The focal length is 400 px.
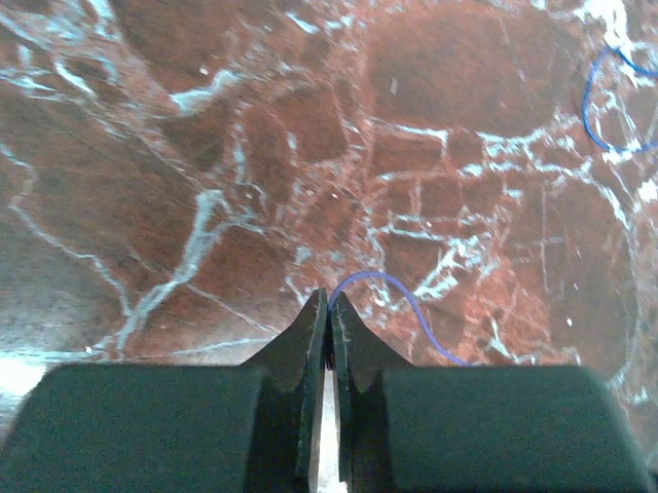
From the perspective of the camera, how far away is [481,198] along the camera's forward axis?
23.2cm

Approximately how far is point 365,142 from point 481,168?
3.02 inches

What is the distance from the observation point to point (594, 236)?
0.909 ft

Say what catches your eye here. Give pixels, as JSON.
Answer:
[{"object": "purple wire", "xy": [371, 273]}]

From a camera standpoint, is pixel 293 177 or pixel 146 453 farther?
pixel 293 177

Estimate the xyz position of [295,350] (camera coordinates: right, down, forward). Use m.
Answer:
(-0.008, 0.023, 0.089)

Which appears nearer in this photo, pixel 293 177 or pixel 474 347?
pixel 293 177

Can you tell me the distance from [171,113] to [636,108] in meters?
0.313

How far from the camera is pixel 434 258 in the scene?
8.74 inches

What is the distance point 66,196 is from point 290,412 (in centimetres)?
14.4

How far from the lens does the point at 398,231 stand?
21.1 centimetres

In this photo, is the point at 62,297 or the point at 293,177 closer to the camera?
the point at 62,297

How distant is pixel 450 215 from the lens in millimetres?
224

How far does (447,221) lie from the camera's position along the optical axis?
0.224 m

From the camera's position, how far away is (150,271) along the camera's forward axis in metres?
0.164

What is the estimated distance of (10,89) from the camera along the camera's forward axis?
5.54 inches

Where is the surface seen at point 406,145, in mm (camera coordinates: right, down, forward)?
(40, -53, 209)

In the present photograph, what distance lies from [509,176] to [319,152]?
0.123 m
